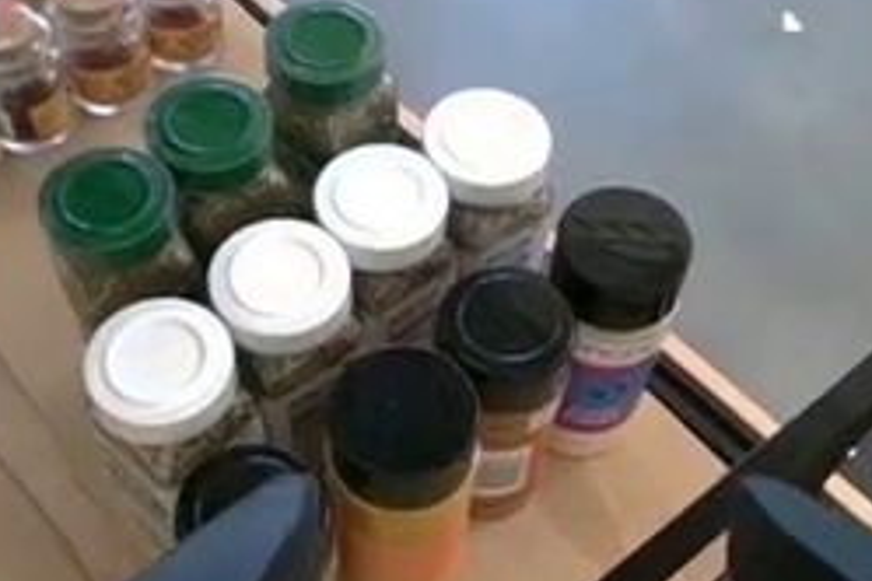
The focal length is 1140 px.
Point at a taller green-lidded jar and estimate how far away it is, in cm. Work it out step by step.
Pixel: (110, 190)
Edge pixels: (56, 252), (175, 212)
Span in pixels = √((175 - 56)² + (252 - 212)²) = 126 px
Physical span ≈ 4.1 cm
Depth = focal length · physical span / span in pixels = 1140 · 4.1 / 126 = 37.1 cm
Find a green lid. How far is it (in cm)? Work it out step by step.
Pixel: (320, 43)
Edge pixels: (267, 52), (383, 52)
Span in pixels = 383 - 267 = 116 px
Physical span ≈ 4.2 cm
Depth = focal length · physical span / span in pixels = 1140 · 4.2 / 116 = 41.3 cm
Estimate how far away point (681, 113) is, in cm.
172.5
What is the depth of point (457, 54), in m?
1.790
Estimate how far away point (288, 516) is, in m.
0.095
